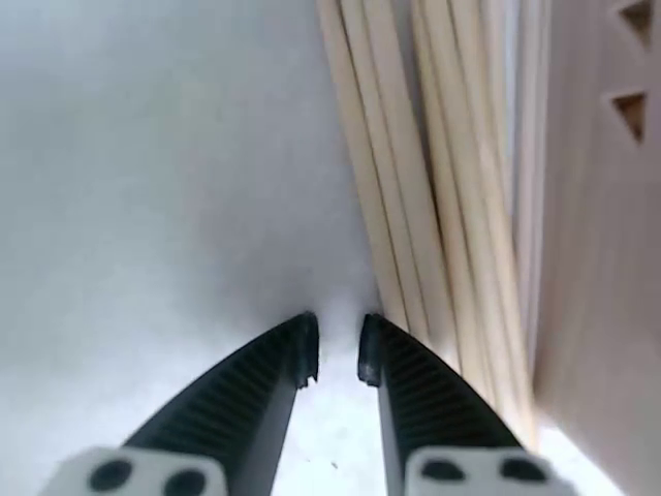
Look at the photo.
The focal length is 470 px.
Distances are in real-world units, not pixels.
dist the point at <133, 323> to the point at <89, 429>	40mm
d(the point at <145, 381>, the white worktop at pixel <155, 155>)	72mm
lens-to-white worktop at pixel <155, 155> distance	135mm
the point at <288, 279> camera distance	149mm
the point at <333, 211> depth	146mm
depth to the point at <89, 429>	153mm
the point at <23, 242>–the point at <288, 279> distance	77mm
